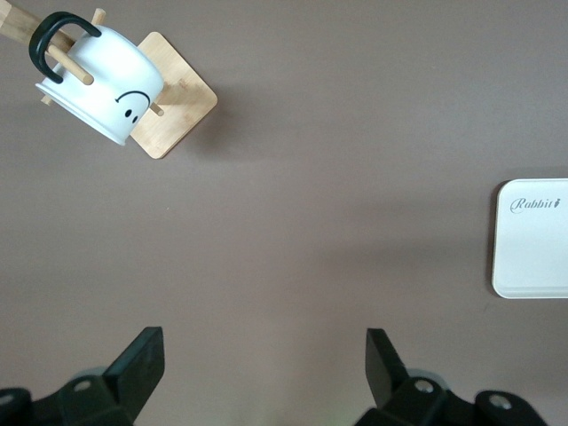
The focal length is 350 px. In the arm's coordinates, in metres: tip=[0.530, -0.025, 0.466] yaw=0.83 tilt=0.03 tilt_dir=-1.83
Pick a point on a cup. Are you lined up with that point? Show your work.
Cup: at (112, 75)
Where the gripper would land: (288, 224)
Offset right in the image ≈ -0.161 m
Offset up in the image ≈ 0.183 m
Image right, in the arm's axes = (cos(yaw), sin(yaw)) = (cos(0.83), sin(0.83)) = (0.675, 0.738)
Image up, in the arm's axes = (-sin(yaw), cos(yaw)) = (-0.738, 0.675)
Move = offset right · image right + offset up · image up = -0.161 · (0.675, 0.738) + 0.183 · (-0.738, 0.675) = (-0.244, 0.005) m
Target = tip + move = (0.530, -0.025) + (-0.244, 0.005) = (0.286, -0.020) m
Distance to move = √((-0.244)² + 0.005²) = 0.244 m
Lined up (within 0.02 m)? 0.244 ≥ 0.02, so no
